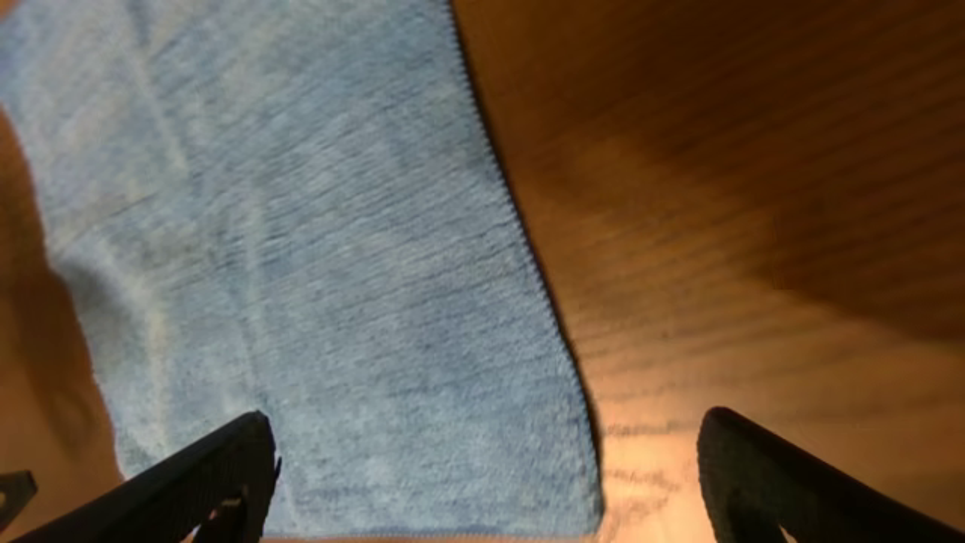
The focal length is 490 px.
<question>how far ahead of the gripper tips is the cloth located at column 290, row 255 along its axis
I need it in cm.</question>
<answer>11.0 cm</answer>
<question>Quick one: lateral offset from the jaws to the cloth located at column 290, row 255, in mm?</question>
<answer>Left: 77 mm</answer>
